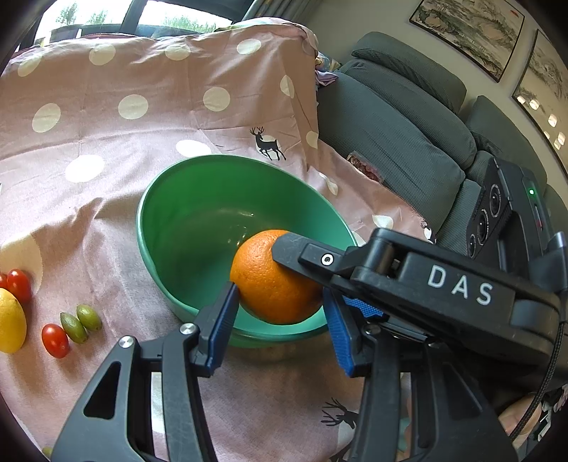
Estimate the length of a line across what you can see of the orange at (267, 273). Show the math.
Actual size ~ 5.4 cm
Edges: (247, 239), (297, 322)
Size in the image = sqrt((297 - 247)**2 + (322 - 239)**2) = 97 px
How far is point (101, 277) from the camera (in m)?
0.125
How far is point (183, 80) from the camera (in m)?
0.358
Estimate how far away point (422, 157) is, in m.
0.554
